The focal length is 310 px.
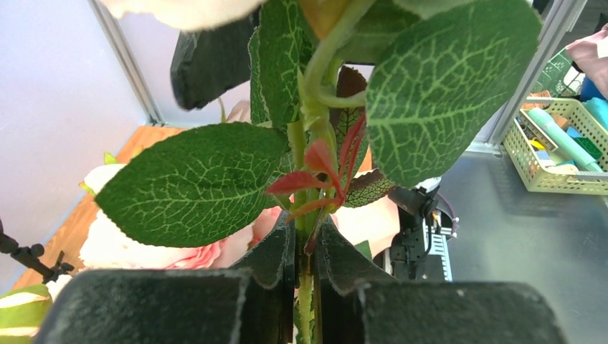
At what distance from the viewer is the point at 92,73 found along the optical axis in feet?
2.49

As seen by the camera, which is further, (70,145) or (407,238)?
(70,145)

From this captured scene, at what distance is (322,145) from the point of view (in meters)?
0.09

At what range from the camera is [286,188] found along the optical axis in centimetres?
9.5

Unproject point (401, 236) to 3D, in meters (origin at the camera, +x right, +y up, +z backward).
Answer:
(0.194, -0.131, -0.655)

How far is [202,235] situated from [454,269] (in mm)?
639

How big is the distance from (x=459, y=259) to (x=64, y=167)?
0.90 metres

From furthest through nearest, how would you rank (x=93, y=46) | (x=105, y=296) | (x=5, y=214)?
(x=93, y=46) → (x=5, y=214) → (x=105, y=296)

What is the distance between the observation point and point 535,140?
829mm

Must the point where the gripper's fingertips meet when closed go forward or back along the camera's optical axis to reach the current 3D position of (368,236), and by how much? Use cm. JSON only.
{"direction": "forward", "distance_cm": 48.5}

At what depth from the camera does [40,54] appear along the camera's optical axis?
630mm

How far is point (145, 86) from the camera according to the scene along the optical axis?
35.89 inches

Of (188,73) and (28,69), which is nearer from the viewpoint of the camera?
(188,73)

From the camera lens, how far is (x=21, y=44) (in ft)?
1.95

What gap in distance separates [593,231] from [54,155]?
1.20m

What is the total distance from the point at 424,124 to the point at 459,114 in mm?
10

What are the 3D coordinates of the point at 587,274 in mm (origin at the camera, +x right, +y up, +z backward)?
(548, -196, -604)

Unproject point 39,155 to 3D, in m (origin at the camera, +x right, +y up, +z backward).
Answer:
(-0.572, 0.042, -0.648)

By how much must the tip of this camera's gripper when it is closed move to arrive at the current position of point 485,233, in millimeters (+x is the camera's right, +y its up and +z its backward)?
(384, -110, -522)

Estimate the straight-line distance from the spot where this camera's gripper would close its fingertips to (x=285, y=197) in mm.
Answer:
47

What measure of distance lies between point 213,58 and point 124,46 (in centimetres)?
90.6

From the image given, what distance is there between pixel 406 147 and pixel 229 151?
0.05 meters

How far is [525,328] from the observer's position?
0.03 meters

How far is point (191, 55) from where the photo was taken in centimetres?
8.8

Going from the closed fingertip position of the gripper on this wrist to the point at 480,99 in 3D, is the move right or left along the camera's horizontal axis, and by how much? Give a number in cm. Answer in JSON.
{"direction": "right", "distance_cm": 4.2}

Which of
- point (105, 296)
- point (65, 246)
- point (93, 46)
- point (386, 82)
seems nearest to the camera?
point (105, 296)

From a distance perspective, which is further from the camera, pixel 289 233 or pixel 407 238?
pixel 407 238
